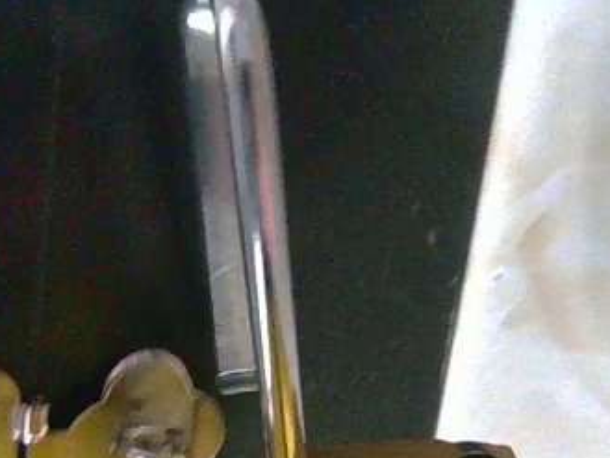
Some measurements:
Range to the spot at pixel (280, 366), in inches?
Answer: 3.4
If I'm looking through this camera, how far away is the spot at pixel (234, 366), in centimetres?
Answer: 10.9
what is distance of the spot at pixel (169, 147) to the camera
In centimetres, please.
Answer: 10.1
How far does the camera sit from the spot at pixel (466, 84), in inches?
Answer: 4.8
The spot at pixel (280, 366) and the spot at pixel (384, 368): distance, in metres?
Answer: 0.043
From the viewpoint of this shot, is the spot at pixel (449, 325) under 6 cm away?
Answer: No.
